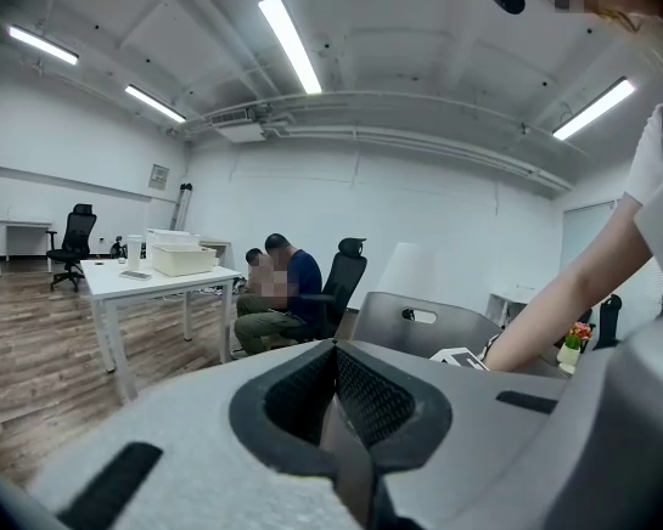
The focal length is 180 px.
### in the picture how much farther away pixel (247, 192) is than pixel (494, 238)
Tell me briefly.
Depth difference is 0.90 m.

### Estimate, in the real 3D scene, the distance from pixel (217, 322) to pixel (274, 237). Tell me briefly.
Estimated: 1.30 m.

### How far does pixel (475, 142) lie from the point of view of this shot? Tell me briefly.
The camera is 2.12 m from pixel (475, 142).

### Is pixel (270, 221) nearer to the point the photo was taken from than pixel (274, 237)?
no

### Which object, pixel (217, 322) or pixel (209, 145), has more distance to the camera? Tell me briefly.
That would be pixel (209, 145).

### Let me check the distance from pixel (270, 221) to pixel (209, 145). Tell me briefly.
Roughly 2.86 m.

